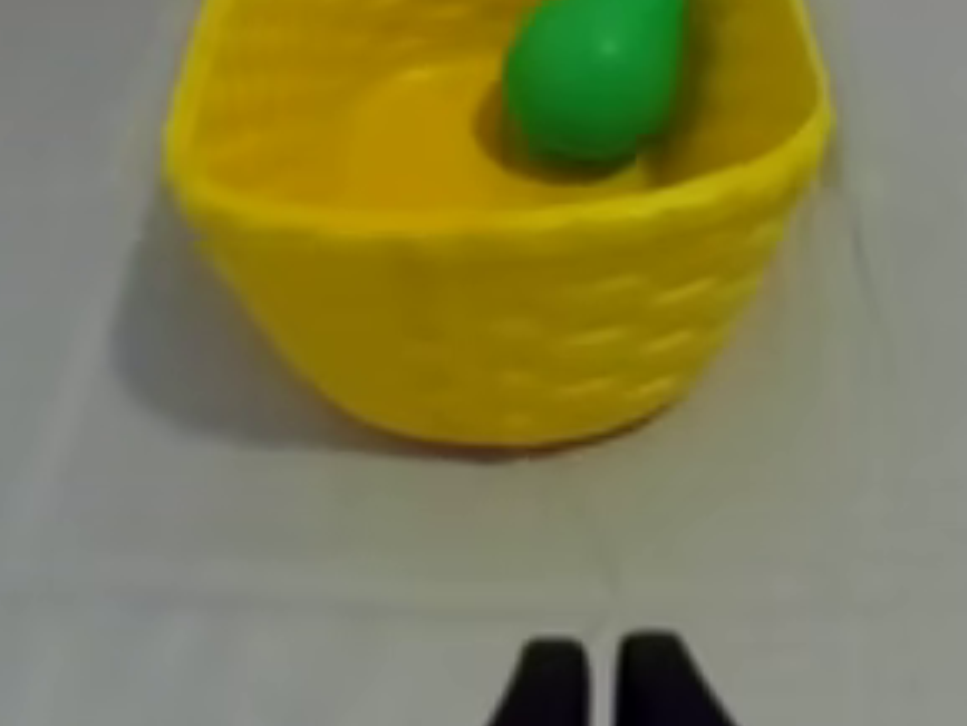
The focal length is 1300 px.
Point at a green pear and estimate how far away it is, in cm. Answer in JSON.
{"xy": [600, 58], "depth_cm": 45.2}
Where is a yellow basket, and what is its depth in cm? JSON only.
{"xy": [460, 316], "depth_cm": 35.2}
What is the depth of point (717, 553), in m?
0.402
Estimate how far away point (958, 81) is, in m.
0.540
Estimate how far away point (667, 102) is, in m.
0.472
